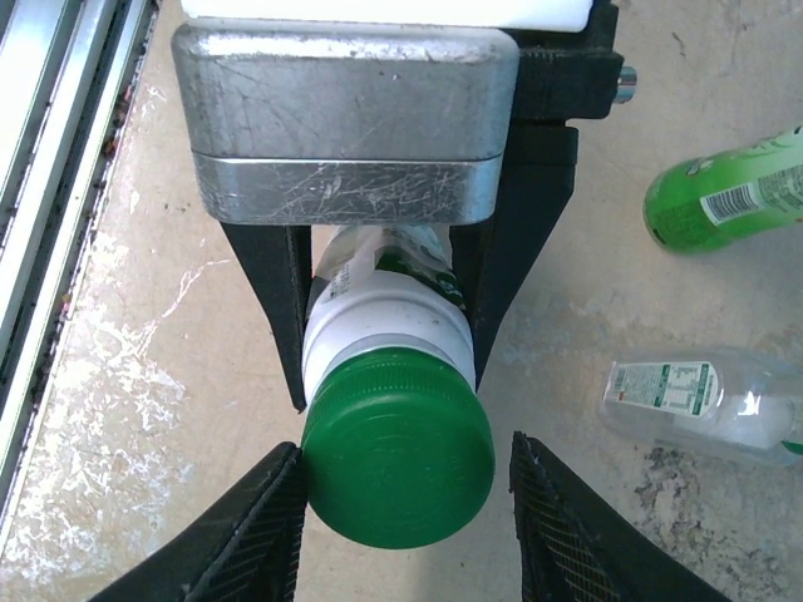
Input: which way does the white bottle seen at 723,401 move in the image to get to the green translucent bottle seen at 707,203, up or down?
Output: up
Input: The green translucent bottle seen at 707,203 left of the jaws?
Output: no
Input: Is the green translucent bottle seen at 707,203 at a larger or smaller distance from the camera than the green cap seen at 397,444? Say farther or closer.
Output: farther
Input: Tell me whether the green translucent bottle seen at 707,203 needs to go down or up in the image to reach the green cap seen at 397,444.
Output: down
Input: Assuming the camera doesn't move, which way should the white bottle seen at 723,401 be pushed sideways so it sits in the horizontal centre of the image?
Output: left
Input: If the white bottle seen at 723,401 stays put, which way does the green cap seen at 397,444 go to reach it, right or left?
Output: right
